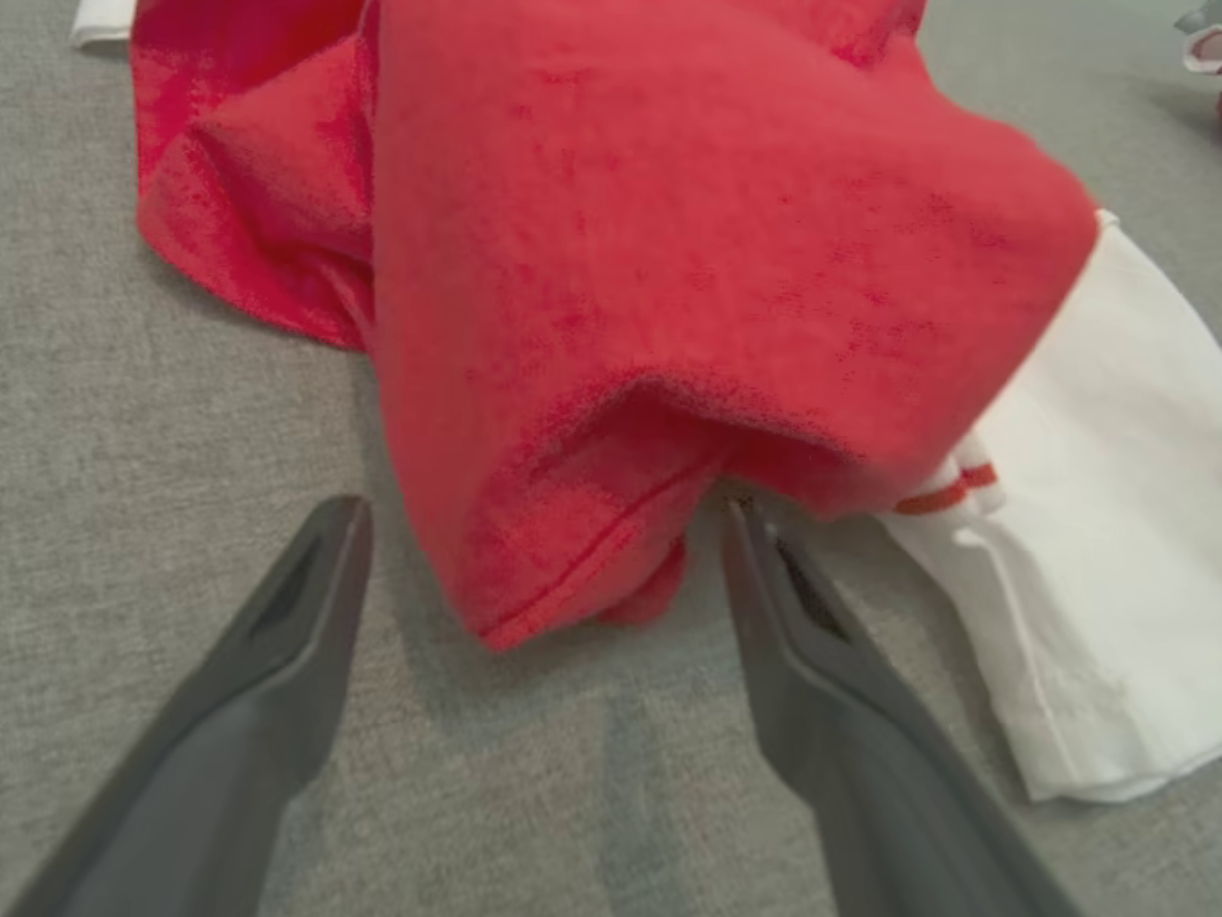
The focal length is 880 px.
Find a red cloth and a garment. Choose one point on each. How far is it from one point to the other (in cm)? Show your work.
Red cloth: pixel (562, 151), depth: about 10.3 cm
Garment: pixel (1176, 612), depth: about 16.6 cm
Difference in the image plane: about 13.8 cm
Depth difference = 16.6 - 10.3 = 6.3 cm
Total distance = sqrt(difference in the image plane^2 + depth difference^2) = sqrt(13.8^2 + 6.3^2) = 15.2 cm
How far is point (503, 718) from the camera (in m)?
0.128
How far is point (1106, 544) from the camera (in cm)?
17.2
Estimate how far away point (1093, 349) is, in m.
0.193
